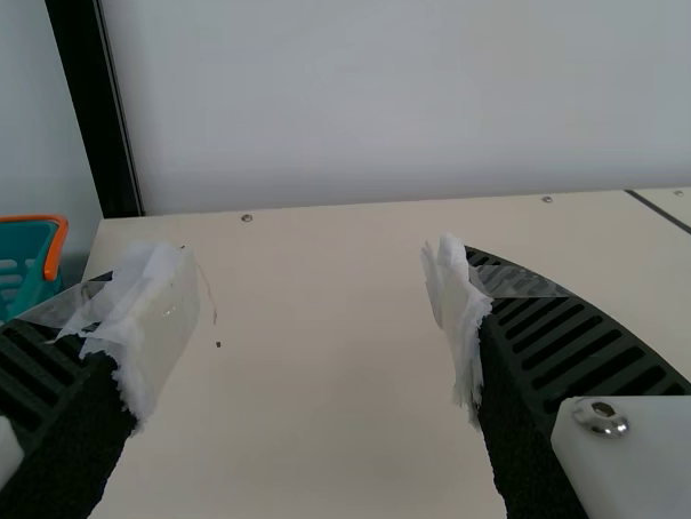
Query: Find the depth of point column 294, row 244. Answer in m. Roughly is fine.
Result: Its depth is about 0.52 m.
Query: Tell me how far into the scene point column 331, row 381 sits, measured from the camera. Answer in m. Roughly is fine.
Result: 0.38 m, roughly.
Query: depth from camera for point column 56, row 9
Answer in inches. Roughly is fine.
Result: I'd say 16 in.
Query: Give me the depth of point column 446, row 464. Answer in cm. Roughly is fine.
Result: I'd say 33 cm.
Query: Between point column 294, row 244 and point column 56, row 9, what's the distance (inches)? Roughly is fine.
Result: That's roughly 13 in.
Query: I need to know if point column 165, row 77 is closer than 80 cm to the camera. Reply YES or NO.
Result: YES.
